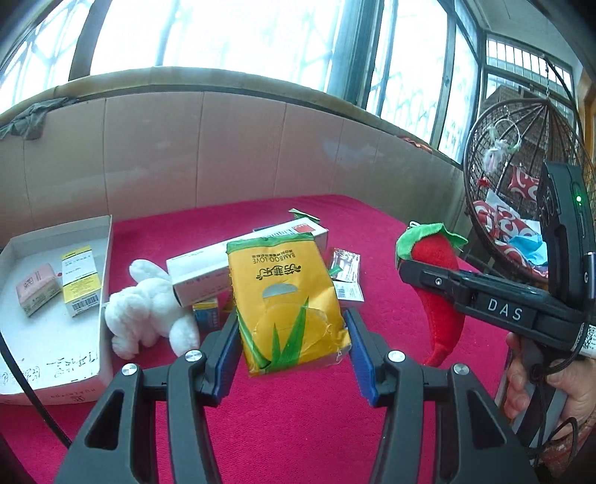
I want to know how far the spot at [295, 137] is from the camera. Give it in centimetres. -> 50.2
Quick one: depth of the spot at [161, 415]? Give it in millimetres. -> 126
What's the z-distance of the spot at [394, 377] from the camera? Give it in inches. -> 2.7
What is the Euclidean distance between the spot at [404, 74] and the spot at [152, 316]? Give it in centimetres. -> 138.7
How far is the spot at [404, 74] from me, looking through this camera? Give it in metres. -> 0.826
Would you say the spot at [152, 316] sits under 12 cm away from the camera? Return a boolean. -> False
